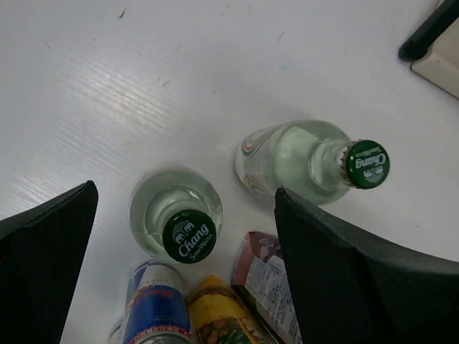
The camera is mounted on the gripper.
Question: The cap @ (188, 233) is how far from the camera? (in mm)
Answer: 156mm, roughly.

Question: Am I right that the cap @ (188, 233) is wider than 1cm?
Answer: yes

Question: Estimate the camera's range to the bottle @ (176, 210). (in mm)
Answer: Roughly 161mm.

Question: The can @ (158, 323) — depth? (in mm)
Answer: Depth: 199mm.

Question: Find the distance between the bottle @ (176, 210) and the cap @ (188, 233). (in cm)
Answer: ~1.3cm

